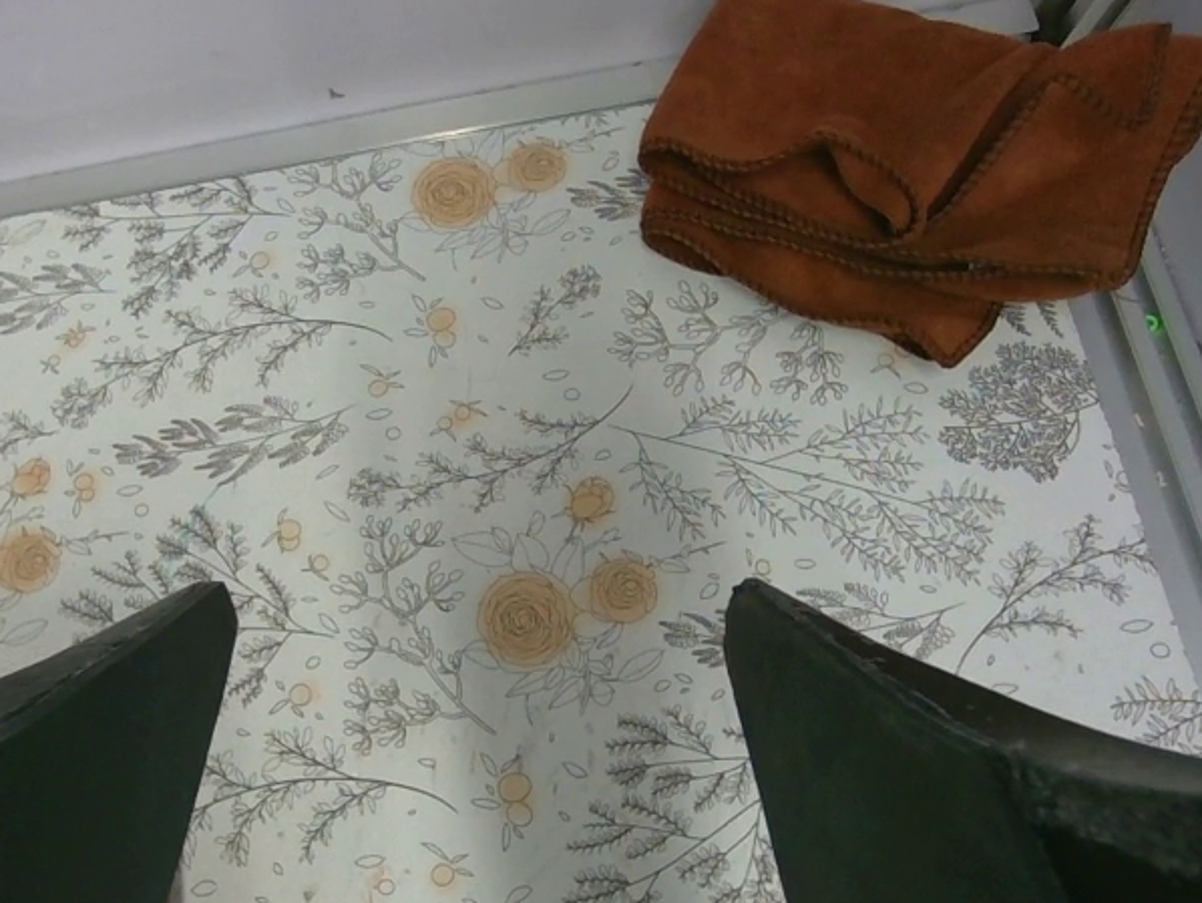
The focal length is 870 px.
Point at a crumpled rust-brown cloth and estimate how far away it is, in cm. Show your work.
Position in the image: (927, 163)
Opposite edges: (637, 162), (1156, 203)
Size in the image = sqrt((1156 - 637)^2 + (203 - 162)^2) = 521 px
Real size: about 19.8 cm
Distance = focal length * real size / size in the image = 870 * 19.8 / 521 = 33.1 cm
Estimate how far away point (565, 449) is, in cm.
37.0
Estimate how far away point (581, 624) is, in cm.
35.0
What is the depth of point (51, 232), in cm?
42.8
